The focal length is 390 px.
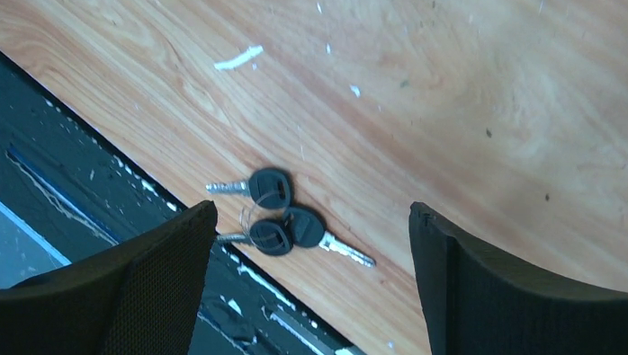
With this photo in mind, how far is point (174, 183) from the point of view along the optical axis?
27.0cm

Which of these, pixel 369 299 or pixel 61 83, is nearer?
pixel 369 299

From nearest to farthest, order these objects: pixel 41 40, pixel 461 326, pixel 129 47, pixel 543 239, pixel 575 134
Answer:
pixel 461 326 < pixel 575 134 < pixel 543 239 < pixel 129 47 < pixel 41 40

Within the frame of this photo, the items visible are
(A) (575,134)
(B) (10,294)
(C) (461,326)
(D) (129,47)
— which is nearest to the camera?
(B) (10,294)

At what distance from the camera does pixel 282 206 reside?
23.8 cm

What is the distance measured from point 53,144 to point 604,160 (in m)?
0.358

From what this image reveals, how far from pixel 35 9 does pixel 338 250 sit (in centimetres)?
26.0

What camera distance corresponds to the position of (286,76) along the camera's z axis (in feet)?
0.710

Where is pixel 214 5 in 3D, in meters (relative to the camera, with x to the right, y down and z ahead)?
(-0.056, -0.098, 0.217)

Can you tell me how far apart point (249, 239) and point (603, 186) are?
0.201 metres

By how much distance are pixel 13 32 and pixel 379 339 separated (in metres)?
0.331

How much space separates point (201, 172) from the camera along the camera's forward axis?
0.259 meters

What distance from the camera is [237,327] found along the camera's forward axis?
0.969ft

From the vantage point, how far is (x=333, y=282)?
25.2 centimetres

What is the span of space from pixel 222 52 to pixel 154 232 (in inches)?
5.79

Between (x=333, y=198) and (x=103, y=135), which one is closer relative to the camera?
(x=333, y=198)

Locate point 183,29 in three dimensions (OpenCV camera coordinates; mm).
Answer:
(-77, -88, 228)

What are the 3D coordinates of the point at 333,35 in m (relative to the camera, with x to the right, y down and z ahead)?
(0.010, -0.075, 0.200)

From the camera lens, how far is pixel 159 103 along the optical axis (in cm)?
25.3

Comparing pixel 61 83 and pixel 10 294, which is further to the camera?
pixel 61 83

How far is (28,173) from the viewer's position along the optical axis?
1.030 feet

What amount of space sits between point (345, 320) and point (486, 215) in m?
0.117

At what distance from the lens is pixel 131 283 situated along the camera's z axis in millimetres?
87
